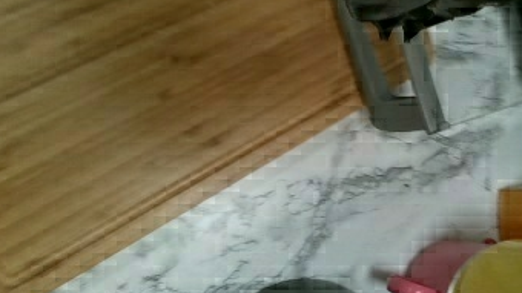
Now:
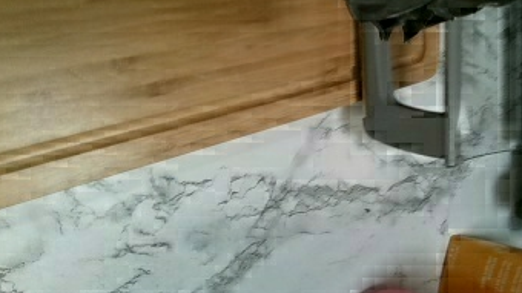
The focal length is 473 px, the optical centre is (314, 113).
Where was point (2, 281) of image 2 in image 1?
[158, 283]
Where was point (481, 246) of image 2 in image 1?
[521, 191]
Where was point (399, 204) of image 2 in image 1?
[436, 174]
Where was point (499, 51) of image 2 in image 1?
[500, 23]
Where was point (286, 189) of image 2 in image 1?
[331, 184]
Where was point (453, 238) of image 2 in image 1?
[501, 191]
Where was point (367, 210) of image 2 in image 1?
[407, 185]
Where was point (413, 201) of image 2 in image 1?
[449, 169]
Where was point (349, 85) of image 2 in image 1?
[354, 95]
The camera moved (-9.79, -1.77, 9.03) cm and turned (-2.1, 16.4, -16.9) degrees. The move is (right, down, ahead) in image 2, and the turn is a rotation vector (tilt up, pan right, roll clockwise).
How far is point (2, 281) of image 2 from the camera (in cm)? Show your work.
In image 1: (158, 283)
Lens distortion: small
Without the rotation = (158, 283) rotated by (2.1, -16.4, 16.9) degrees = (-59, 208)
Parallax in y = 208 - 281 = -73 px
Pixels from centre = 208 - 113 = 95 px
Depth = (focal length * move down - pixels from centre * move ahead) / parallax = (473 * (-1.77) - 95 * 9.03) / (-73) = (-837.21 - 857.85) / (-73) = -1695.06 / (-73) = 23.2 cm
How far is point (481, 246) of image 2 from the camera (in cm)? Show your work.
In image 1: (521, 191)
Lens distortion: small
Without the rotation = (521, 191) rotated by (2.1, -16.4, 16.9) degrees = (349, 202)
Parallax in x = 349 - 481 = -132 px
Pixels from centre = 349 - 314 = 35 px
Depth = (focal length * move right - pixels from centre * move ahead) / parallax = (473 * (-9.79) - 35 * 9.03) / (-132) = (-4630.67 - 316.05) / (-132) = -4946.72 / (-132) = 37.5 cm
